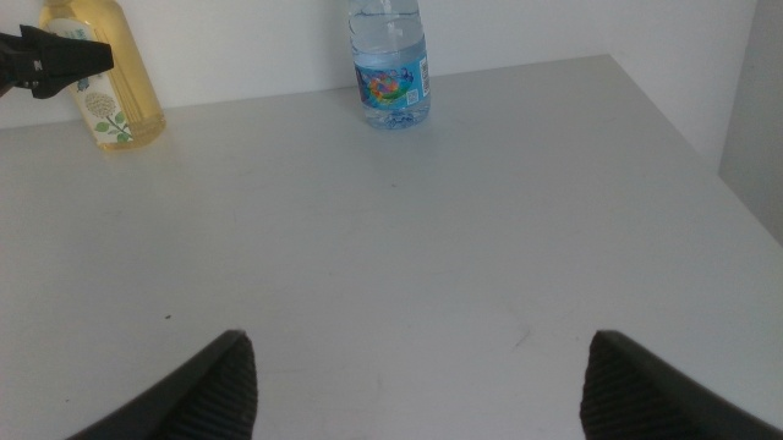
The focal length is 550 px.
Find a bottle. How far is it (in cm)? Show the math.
Location: (384, 20)
Opposite edges: (355, 66), (425, 58)
Size in the image = √((425 − 355)² + (66 − 58)²) = 70 px
Actual size ≈ 6.3 cm
Depth = focal length × actual size / size in the image = 550 × 6.3 / 70 = 49.5 cm
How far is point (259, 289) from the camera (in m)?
0.356
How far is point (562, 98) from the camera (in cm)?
52.8
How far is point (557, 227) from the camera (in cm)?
37.0
